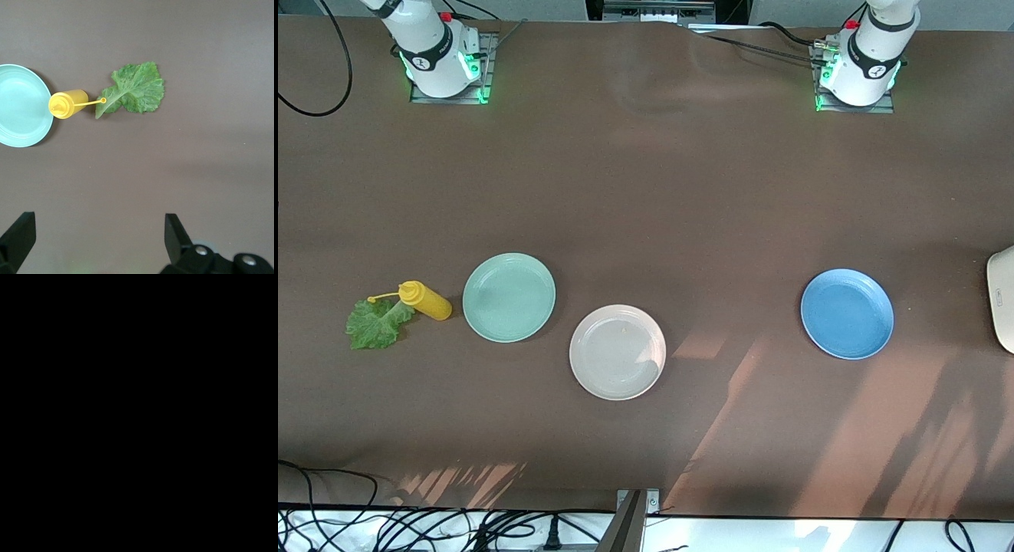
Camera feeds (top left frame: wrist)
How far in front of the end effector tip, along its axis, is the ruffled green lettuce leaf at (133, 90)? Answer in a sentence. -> The gripper's remaining advance to be level with the ruffled green lettuce leaf at (133, 90) is 0.345 m.
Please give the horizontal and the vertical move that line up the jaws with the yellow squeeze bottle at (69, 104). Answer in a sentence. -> For the TCP to aim directly at the yellow squeeze bottle at (69, 104), the required in-plane correction is 0.070 m to the left and 0.092 m up.
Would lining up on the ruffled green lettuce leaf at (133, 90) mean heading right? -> yep
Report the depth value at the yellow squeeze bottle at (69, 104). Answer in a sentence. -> From the lens, the yellow squeeze bottle at (69, 104) is about 0.386 m away.
